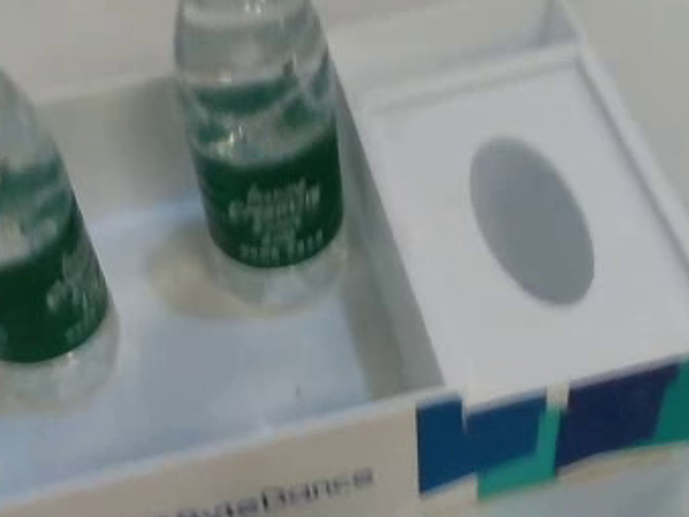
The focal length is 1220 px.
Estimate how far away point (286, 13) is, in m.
0.442
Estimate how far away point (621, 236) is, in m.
0.462
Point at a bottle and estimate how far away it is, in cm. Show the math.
Location: (254, 69)
Opposite edges: (184, 105), (333, 77)
Apparent size = sqrt((333 - 184)^2 + (105 - 77)^2) = 152 px
True size: about 5.8 cm
Depth = focal length * true size / apparent size = 1220 * 5.8 / 152 = 46.6 cm
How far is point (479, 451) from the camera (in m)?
0.458
